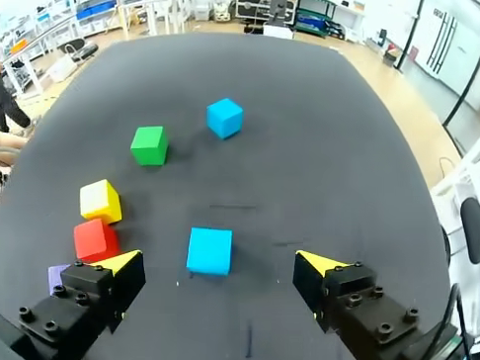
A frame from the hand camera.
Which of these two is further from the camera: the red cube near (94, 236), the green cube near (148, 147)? The green cube.
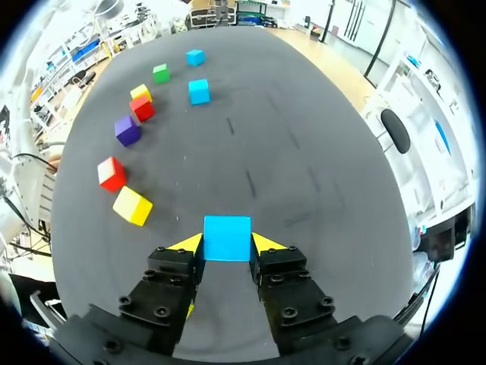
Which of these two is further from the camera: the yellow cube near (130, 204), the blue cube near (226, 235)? The yellow cube.
